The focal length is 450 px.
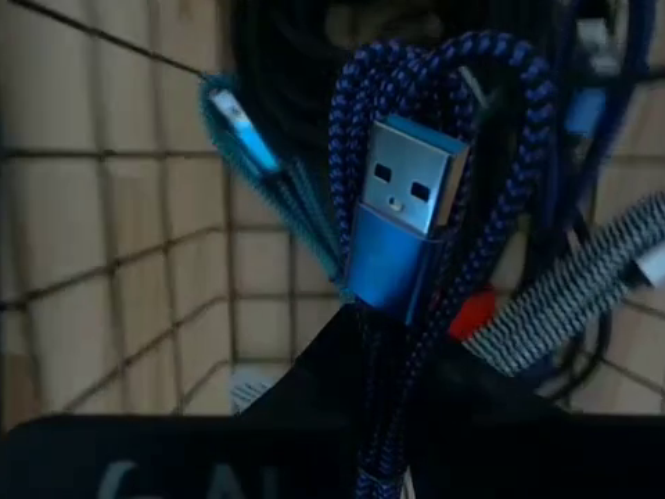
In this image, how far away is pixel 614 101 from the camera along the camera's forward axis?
4.62 inches

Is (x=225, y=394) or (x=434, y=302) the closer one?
(x=434, y=302)

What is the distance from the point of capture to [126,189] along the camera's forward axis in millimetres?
174

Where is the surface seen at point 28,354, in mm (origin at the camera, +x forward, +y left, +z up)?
(184, 124, -43)

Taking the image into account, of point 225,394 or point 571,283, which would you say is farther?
point 225,394

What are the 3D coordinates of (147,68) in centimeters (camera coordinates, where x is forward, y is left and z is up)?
(16.6, 6.8, 6.6)

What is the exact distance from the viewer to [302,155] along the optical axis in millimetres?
149

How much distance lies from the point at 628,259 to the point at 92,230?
0.616ft

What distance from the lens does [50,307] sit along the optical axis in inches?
7.11

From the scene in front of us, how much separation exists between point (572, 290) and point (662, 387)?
0.395ft

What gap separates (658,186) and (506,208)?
0.509 feet

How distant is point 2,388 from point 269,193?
14.2 centimetres

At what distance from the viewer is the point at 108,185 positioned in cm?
17.3

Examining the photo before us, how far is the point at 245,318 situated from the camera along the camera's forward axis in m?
0.187

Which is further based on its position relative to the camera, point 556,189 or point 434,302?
point 556,189

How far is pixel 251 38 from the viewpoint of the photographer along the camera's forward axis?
5.54 inches

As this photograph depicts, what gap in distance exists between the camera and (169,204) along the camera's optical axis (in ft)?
0.577
